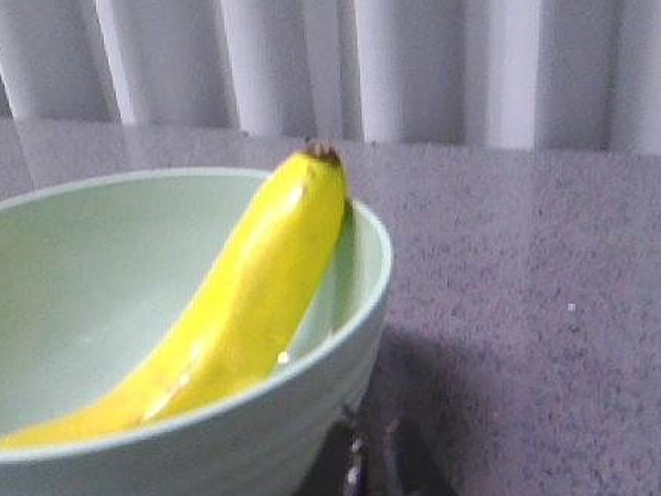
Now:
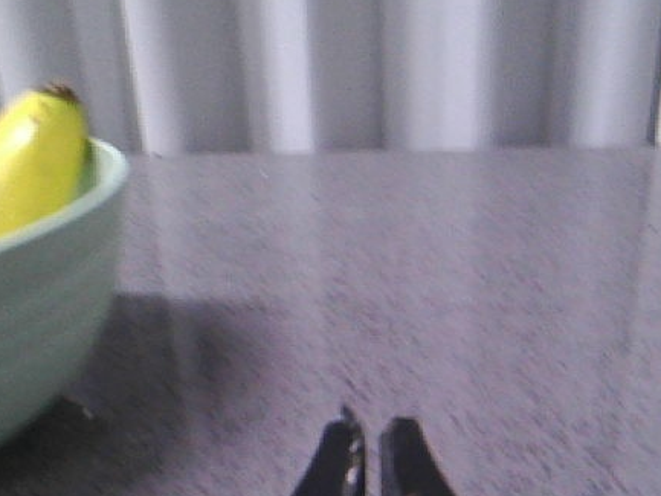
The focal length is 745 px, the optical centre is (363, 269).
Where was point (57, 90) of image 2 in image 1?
[321, 153]
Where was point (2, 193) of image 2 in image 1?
[273, 258]
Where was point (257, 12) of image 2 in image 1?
[489, 2]
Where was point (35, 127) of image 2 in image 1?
[305, 193]
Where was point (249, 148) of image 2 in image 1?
[465, 139]
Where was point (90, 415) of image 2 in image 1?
hidden
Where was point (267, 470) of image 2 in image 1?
out of view
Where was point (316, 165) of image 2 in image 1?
[539, 168]
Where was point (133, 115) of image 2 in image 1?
[354, 102]
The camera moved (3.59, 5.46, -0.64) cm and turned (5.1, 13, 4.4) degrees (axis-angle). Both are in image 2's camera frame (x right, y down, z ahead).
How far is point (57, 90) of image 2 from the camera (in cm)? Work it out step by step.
In image 1: (321, 153)
Lens distortion: small
With the camera's turn undone = (321, 153) rotated by (-5.1, -13, -4.4) degrees = (141, 227)
Shift in y = 227 - 90 = 137 px
Pixels from centre = 227 - 269 = -42 px
Depth = (focal length · move down - pixels from centre · move ahead) / shift = (745 · 5.46 - (-42) · (-0.64)) / 137 = (4067.7 - 26.88) / 137 = 4040.82 / 137 = 29.5 cm
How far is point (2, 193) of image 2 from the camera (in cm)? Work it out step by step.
In image 1: (273, 258)
Lens distortion: small
With the camera's turn undone = (273, 258) rotated by (-5.1, -13, -4.4) degrees = (95, 340)
Shift in y = 340 - 193 = 147 px
Pixels from centre = 340 - 269 = 71 px
Depth = (focal length · move down - pixels from centre · move ahead) / shift = (745 · 5.46 - 71 · (-0.64)) / 147 = (4067.7 - (-45.44)) / 147 = 4113.14 / 147 = 28.0 cm
